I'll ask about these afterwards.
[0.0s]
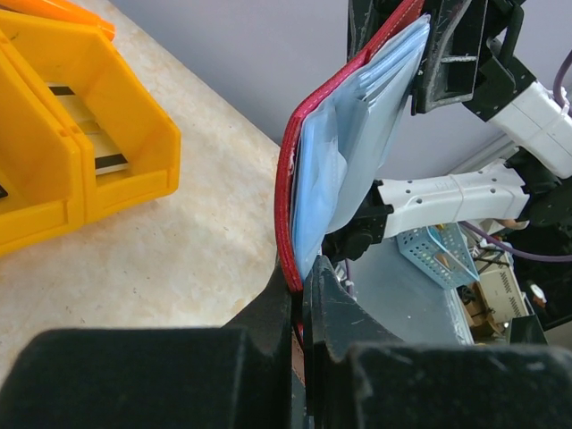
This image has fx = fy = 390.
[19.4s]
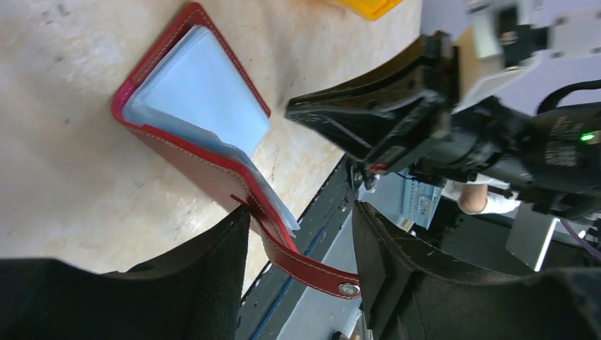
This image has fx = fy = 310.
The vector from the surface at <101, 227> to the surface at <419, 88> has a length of 19cm.
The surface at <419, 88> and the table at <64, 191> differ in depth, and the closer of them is the table at <64, 191>.
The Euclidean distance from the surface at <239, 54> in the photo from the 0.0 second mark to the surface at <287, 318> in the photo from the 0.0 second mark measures 70cm.
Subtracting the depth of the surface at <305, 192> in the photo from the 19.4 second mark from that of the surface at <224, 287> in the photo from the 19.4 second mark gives -27cm.
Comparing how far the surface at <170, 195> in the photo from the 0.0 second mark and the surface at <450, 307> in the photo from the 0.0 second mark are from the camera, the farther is the surface at <450, 307> in the photo from the 0.0 second mark.
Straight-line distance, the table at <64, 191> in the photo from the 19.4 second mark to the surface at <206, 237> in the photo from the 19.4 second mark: 9cm.
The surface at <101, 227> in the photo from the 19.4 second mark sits 16cm from the camera.
